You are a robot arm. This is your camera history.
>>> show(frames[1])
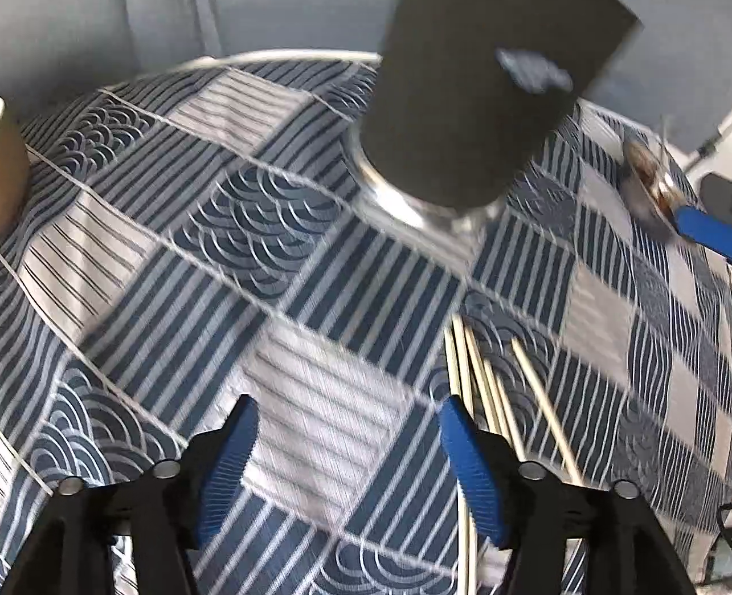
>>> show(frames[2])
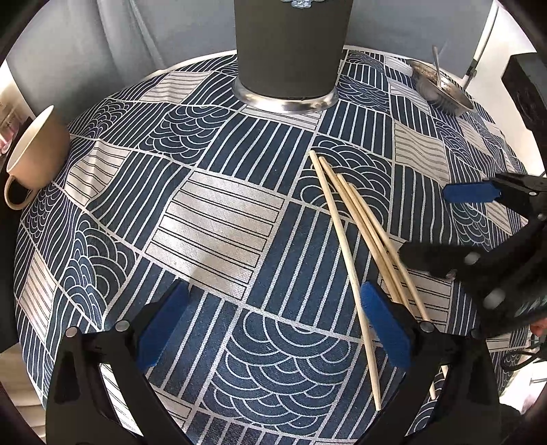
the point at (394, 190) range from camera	15.0 cm.
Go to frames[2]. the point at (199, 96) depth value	19.7 cm.
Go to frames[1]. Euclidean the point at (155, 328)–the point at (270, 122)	15.0 cm.
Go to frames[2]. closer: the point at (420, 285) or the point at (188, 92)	The point at (420, 285).
